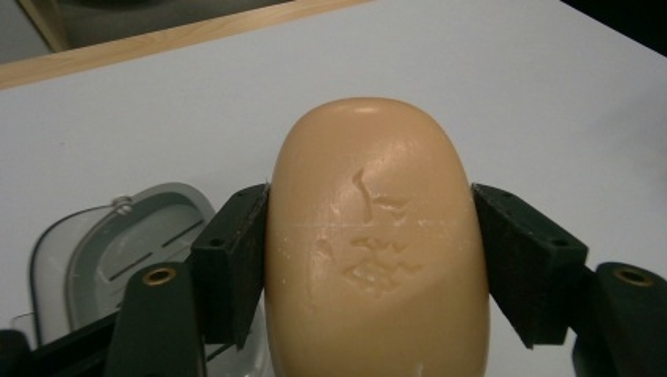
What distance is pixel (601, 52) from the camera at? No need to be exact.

390 mm

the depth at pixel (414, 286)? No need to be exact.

73 mm

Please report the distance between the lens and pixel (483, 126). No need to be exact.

306 mm

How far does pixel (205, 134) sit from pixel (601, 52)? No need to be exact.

443 mm

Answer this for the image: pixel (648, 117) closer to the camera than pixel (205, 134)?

no

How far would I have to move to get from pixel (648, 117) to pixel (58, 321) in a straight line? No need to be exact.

484 mm

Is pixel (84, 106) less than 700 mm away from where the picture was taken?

yes

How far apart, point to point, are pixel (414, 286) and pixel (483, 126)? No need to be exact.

272 mm

